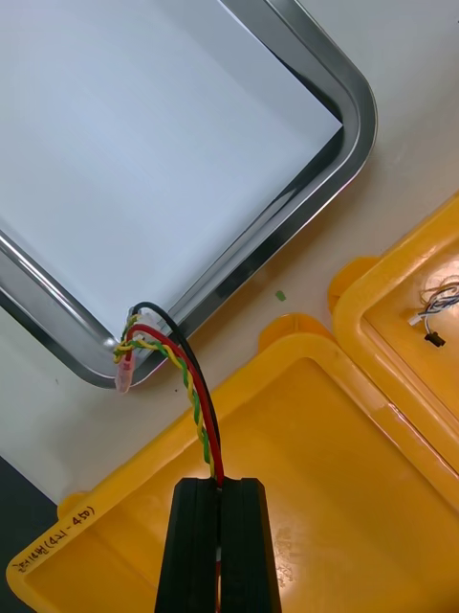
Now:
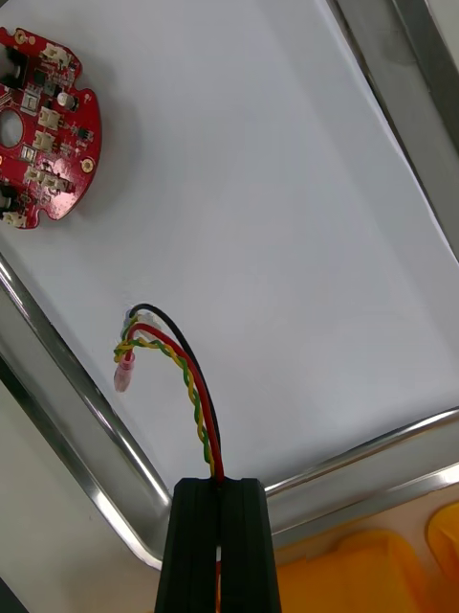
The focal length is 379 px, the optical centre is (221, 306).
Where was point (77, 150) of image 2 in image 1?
out of view
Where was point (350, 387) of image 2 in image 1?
[214, 182]
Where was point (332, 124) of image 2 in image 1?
out of view
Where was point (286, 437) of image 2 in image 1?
[179, 246]
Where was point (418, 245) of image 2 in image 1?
[222, 36]
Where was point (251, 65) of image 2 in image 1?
out of view
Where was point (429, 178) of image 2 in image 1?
out of view
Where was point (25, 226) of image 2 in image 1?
out of view
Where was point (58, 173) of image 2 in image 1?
out of view
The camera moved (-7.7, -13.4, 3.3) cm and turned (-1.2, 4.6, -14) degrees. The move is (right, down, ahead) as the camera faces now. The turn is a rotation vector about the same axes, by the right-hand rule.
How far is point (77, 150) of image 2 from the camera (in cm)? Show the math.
In image 1: out of view, so can't triangulate
Depth ~ 18.2 cm
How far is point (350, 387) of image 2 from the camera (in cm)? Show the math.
In image 1: (214, 182)
Lens distortion: small
Without the rotation = (214, 182) rotated by (1.2, -4.6, 14) degrees = (215, 171)
Parallax in y = 171 - 387 = -216 px
Pixels from centre = 171 - 306 = -135 px
Depth = (focal length * move down - pixels from centre * move ahead) / parallax = (379 * (-13.4) - (-135) * 3.3) / (-216) = (-5078.6 - (-445.5)) / (-216) = -4633.1 / (-216) = 21.4 cm
